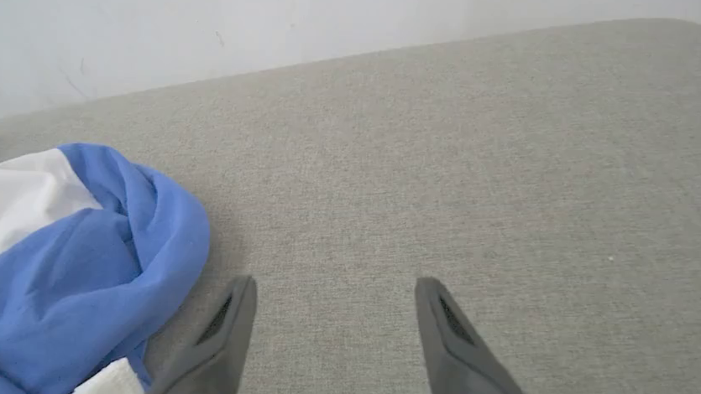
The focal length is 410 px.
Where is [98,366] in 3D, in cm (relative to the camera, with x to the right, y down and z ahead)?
(-12.0, 8.1, 18.5)

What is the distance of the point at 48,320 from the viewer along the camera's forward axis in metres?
0.17

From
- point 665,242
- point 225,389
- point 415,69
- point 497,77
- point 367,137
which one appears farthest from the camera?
point 415,69

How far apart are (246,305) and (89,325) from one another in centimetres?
12.8

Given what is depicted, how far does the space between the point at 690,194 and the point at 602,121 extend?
79 millimetres

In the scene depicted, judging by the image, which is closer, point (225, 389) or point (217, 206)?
point (225, 389)

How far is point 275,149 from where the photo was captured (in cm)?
32.1

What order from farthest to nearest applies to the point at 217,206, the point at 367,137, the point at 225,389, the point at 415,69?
the point at 415,69, the point at 367,137, the point at 217,206, the point at 225,389

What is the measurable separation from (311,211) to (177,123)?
0.635ft

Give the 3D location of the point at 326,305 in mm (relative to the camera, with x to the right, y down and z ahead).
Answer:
(-14, 59, 218)

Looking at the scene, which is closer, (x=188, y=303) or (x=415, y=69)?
(x=188, y=303)

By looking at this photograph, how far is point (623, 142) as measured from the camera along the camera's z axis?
11.15 inches

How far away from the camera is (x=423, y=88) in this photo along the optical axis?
370 millimetres

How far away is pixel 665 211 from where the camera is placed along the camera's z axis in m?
0.24

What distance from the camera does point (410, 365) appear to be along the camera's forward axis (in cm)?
19.2

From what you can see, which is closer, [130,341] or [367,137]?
[130,341]

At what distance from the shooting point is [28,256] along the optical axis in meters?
0.19

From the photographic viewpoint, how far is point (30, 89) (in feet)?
2.18

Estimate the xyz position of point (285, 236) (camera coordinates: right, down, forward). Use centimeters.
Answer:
(-4.0, 2.5, 25.3)

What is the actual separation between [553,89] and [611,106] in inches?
1.76

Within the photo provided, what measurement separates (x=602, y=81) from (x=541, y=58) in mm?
64

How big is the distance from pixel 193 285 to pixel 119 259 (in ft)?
0.14

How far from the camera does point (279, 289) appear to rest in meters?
0.23
